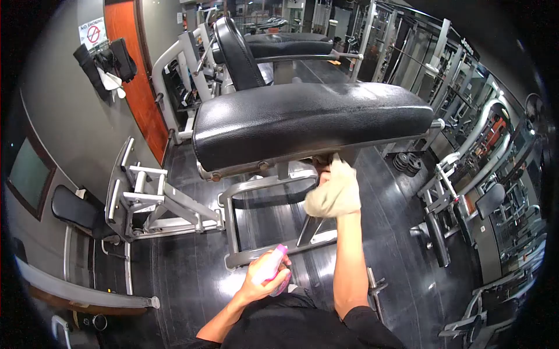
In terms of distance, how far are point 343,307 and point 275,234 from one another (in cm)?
118.6

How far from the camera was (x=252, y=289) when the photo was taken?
0.29m

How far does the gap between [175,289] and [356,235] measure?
1.52 meters

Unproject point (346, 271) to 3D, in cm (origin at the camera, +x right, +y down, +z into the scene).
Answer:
(14.7, 20.2, 33.2)

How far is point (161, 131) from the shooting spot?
5.481 ft

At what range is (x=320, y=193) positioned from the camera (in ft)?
1.14

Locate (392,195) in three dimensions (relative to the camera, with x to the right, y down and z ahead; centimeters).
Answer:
(138.5, 19.9, 187.5)

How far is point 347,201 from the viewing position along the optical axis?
336 millimetres

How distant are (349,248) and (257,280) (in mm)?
198

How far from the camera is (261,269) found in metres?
0.29

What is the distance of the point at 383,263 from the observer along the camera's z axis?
1.36m

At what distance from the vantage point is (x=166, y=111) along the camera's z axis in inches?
63.61

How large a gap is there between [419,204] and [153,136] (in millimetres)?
3400

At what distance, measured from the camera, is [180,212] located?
1.15 metres

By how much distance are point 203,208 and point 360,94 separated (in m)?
1.19

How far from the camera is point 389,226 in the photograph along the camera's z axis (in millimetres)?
1589

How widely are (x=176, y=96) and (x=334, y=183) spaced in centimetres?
232.9

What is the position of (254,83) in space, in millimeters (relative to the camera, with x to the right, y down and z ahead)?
(-62, -241, 400)
